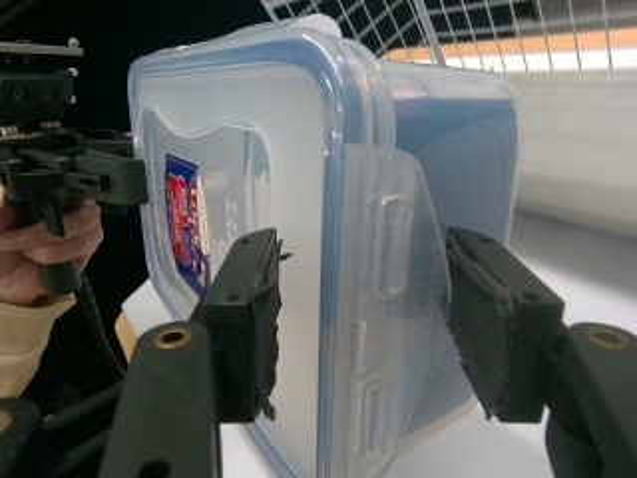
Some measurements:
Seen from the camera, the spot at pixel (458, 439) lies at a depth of 24.4 centimeters.
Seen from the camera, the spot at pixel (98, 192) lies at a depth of 22.9 centimeters.
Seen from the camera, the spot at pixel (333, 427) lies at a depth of 9.3 centimeters.
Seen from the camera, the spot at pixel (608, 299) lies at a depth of 24.9 centimeters.
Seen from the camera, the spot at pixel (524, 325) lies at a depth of 7.1 centimeters.
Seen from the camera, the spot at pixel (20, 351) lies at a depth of 32.9 centimeters.
